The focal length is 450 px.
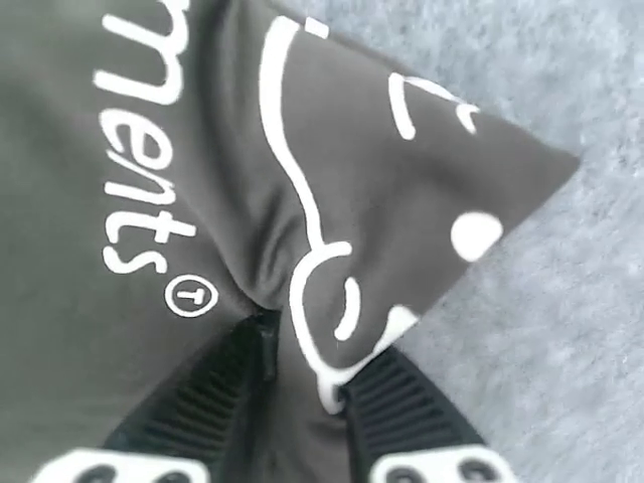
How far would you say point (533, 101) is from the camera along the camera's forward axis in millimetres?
128

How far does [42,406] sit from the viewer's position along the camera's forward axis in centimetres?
12.0

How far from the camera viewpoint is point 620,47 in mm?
130

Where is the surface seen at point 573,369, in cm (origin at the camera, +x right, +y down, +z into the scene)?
(9.1, 4.8, 17.1)

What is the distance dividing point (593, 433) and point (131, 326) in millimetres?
183

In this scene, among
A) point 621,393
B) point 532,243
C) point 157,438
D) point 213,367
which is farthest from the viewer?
point 621,393

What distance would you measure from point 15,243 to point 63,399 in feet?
0.15

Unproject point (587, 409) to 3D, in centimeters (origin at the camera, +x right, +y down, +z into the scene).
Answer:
(10.2, 6.6, 18.1)

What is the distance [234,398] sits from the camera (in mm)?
94

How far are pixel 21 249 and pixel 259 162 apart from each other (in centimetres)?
6.0

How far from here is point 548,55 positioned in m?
0.12

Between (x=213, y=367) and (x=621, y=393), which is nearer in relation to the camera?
(x=213, y=367)

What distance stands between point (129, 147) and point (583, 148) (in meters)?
0.13

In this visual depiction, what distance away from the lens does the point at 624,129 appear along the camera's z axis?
14.0cm

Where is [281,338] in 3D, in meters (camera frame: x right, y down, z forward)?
(-0.013, 0.024, 0.115)

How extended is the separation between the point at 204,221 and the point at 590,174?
0.12 metres

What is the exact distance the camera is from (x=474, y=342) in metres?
0.15

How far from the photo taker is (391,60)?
0.11 meters

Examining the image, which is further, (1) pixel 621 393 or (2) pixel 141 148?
(1) pixel 621 393

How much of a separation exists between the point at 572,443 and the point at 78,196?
19.9 cm

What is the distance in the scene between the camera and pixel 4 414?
0.12 metres

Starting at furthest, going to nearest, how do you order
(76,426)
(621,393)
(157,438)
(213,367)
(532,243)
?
(621,393), (532,243), (76,426), (213,367), (157,438)

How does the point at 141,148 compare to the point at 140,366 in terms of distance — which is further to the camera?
the point at 140,366
